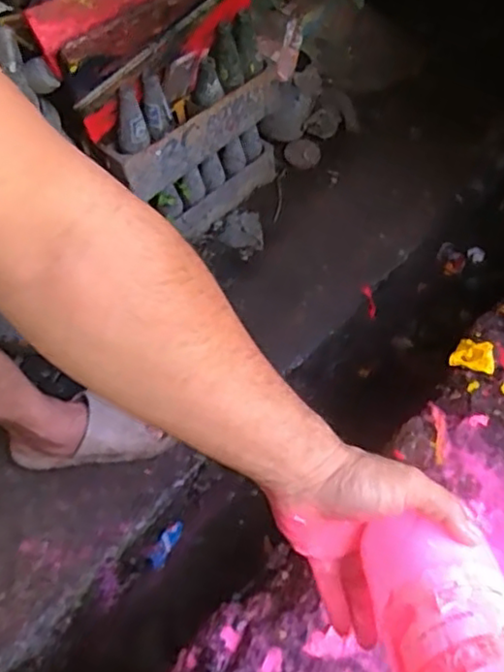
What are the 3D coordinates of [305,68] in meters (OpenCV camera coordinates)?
(0.133, -0.674, 1.457)

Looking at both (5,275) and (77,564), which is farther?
(77,564)

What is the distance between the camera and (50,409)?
1.19 metres

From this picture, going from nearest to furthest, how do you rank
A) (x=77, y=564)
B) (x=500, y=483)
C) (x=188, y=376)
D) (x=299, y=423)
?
(x=188, y=376)
(x=299, y=423)
(x=500, y=483)
(x=77, y=564)

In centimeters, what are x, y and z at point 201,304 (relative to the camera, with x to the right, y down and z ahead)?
(-3.0, -2.3, 39.5)

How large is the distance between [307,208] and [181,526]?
2.481 ft

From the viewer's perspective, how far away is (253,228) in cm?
145.3

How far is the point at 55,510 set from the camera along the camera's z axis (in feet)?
4.03

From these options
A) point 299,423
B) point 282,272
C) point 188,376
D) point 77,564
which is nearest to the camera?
point 188,376

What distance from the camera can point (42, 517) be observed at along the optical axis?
4.022ft

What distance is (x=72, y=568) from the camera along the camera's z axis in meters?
1.17

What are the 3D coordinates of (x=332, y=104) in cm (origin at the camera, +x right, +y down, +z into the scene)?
(21.6, -62.2, 156.7)

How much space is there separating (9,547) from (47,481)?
0.366 ft

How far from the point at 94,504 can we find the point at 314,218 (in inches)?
30.51

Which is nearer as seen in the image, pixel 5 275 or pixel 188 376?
pixel 5 275

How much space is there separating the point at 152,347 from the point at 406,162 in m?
1.33

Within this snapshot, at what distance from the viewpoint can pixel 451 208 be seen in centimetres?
150.9

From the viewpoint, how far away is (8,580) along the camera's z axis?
1.18 metres

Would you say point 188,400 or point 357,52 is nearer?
point 188,400

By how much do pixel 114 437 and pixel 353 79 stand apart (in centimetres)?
110.9

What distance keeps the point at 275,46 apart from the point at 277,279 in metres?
0.57

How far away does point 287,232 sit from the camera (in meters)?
1.51

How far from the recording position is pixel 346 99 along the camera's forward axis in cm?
163.3
